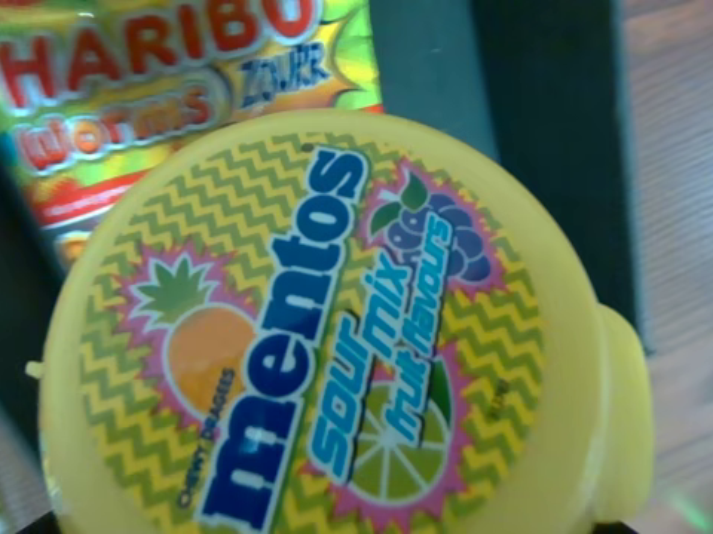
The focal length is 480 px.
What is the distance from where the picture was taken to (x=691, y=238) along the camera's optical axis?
10.63 inches

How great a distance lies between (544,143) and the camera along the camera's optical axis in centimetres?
18.0

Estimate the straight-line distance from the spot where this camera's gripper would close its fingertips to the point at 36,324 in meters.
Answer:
0.119

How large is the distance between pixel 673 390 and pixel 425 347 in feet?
1.006

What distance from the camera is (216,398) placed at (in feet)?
0.212

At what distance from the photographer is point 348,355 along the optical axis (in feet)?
0.224

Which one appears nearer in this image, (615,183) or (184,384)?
(184,384)

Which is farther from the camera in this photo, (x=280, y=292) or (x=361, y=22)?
(x=361, y=22)

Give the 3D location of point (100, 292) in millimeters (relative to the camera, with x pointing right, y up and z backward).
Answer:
(-39, -4, -71)

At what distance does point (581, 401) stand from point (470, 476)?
1.9cm

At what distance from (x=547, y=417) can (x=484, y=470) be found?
0.037 feet

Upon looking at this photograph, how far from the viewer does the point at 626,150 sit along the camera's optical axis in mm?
149

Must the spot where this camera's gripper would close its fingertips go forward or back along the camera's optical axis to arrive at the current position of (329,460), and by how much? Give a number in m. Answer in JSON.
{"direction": "back", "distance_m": 0.034}

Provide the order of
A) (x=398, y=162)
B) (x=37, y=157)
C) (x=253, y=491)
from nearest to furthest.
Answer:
(x=253, y=491) → (x=398, y=162) → (x=37, y=157)

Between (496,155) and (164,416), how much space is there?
7.36 inches

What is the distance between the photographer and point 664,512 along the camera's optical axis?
34.4 cm

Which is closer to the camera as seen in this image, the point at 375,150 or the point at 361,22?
the point at 375,150

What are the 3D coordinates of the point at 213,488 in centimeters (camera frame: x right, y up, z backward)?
(-1.8, -2.8, -5.9)

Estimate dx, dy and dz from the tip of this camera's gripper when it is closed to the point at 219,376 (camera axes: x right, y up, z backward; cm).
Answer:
(-1.3, 1.9, 2.9)

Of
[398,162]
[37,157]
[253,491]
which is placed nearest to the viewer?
[253,491]

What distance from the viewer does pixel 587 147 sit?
0.161 metres

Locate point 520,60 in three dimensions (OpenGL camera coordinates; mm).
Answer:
(58, 74, -176)

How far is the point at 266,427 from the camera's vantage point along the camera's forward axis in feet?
0.207

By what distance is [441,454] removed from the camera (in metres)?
0.063

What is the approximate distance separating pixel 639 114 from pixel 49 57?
0.249 metres

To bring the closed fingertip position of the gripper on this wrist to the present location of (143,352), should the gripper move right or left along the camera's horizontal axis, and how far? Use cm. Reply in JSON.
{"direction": "left", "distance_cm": 2.4}
